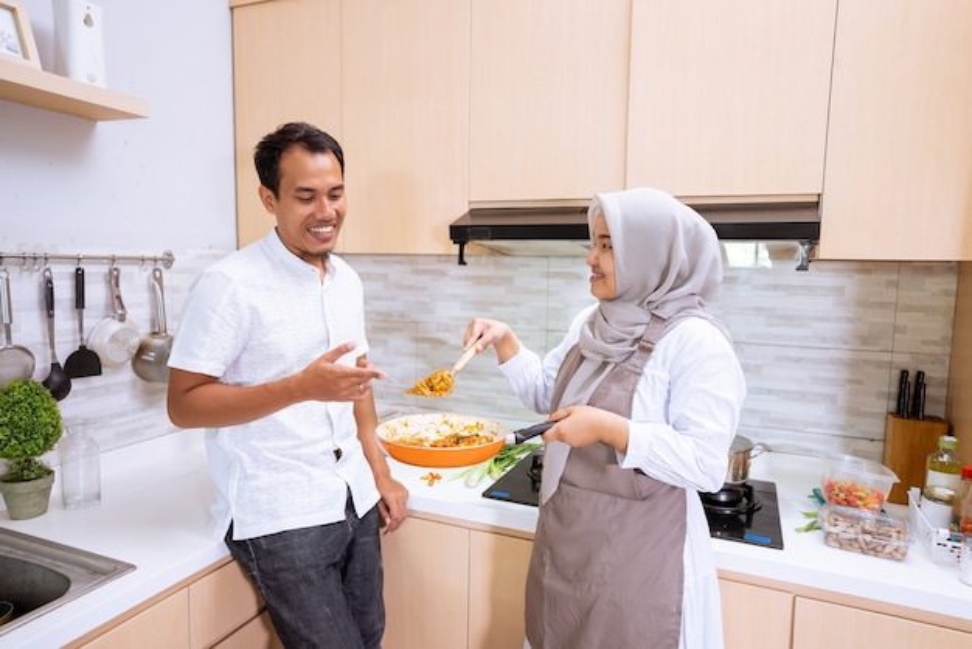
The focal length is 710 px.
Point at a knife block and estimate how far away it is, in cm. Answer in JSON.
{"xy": [910, 451], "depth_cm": 171.3}
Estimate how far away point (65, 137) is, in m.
1.709
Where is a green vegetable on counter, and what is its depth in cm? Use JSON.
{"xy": [496, 465], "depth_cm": 186.1}
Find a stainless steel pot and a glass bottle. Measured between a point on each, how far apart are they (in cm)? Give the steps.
Stainless steel pot: pixel (156, 340), depth ≈ 188.0 cm
Glass bottle: pixel (941, 483), depth ≈ 150.9 cm
Offset across the image ≈ 185.6 cm
Depth offset = 188.0 − 150.9 = 37.1 cm
Straight-line distance = √(offset across the image² + depth offset²) = √(185.6² + 37.1²) = 189.3 cm
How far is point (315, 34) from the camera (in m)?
2.006
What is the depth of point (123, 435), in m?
1.880
